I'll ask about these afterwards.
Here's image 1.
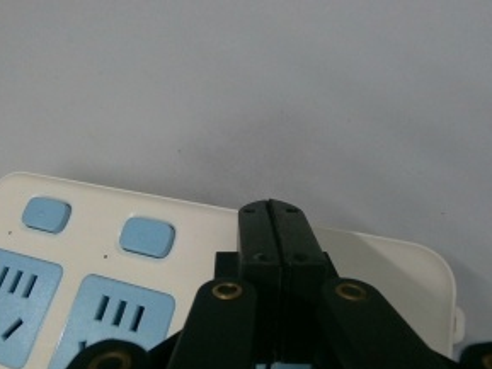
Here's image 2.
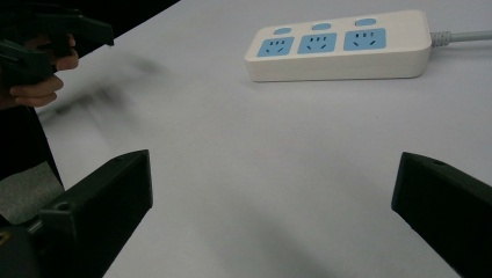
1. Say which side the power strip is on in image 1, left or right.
Left
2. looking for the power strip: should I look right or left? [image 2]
Right
